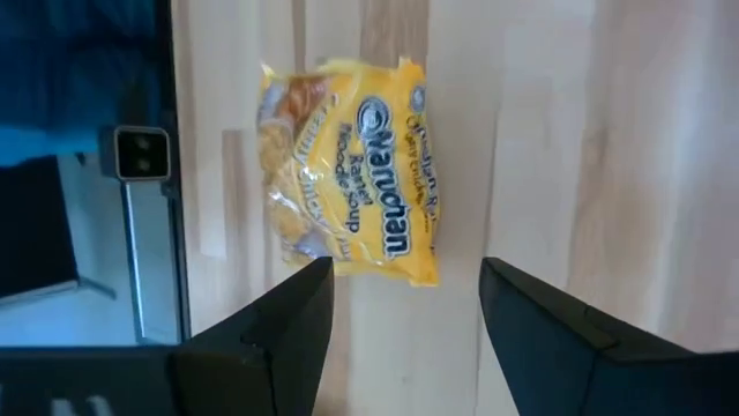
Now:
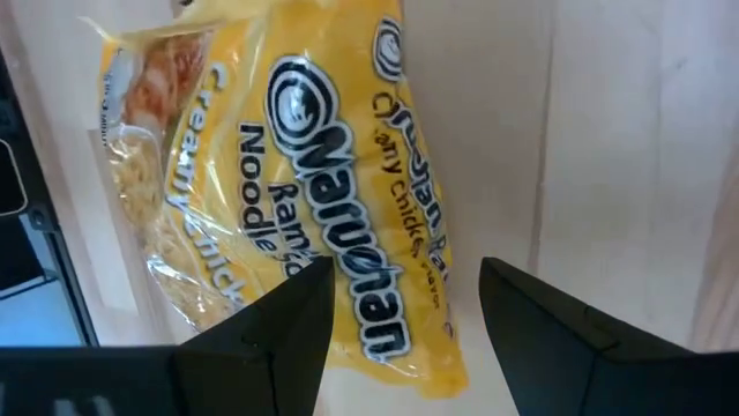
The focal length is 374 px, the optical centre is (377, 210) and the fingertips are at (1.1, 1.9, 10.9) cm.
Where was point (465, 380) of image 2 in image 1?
[437, 280]
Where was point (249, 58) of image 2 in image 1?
[351, 93]
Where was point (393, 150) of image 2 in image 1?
[413, 145]
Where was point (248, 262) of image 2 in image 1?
[329, 196]
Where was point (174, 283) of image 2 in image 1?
[279, 208]
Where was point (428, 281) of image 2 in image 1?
[424, 217]
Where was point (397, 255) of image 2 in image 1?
[409, 200]
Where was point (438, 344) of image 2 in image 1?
[424, 254]
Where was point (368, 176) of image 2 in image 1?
[400, 156]
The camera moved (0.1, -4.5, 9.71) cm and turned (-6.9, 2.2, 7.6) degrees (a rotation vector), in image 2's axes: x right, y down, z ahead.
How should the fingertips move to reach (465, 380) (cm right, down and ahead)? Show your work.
Match in image 1: (437, 280)
Lens distortion: small
Corrected for the turn = (437, 280) rotated by (6.9, -2.2, -7.6) degrees = (427, 227)
Parallax in y = 227 - 380 = -153 px
Pixels from centre = 227 - 210 = 17 px
Depth = (focal length × move down - pixels from centre × move ahead) / parallax = (374 × (-4.5) - 17 × 9.71) / (-153) = (-1683 - 165.07) / (-153) = -1848.07 / (-153) = 12.1 cm
Right of the camera = (x - centre x) × depth / focal length = (465 - 377) × 12.1 / 374 = 2.8 cm
Down from the camera = (y - centre y) × depth / focal length = (380 - 210) × 12.1 / 374 = 5.5 cm
From the fingertips = (right, down, depth) - fingertips = (2.8, 5.5, 12.1) - (1.1, 1.9, 10.9) = (1.7, 3.6, 1.2) cm
Between the fingers? no
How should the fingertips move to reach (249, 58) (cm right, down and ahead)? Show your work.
Match in image 1: (351, 93)
Lens distortion: small
Corrected for the turn = (351, 93) rotated by (6.9, -2.2, -7.6) degrees = (316, 47)
Parallax in x = 316 - 249 = 67 px
Pixels from centre = 316 - 377 = -61 px
Depth = (focal length × move right - pixels from centre × move ahead) / parallax = (374 × 0.1 - (-61) × 9.71) / 67 = (37.4 - (-592.31)) / 67 = 629.71 / 67 = 9.4 cm
Right of the camera = (x - centre x) × depth / focal length = (249 - 377) × 9.4 / 374 = -3.2 cm
Down from the camera = (y - centre y) × depth / focal length = (58 - 210) × 9.4 / 374 = -3.8 cm
From the fingertips = (right, down, depth) - fingertips = (-3.2, -3.8, 9.4) - (1.1, 1.9, 10.9) = (-4.3, -5.7, -1.5) cm
Between the fingers? no
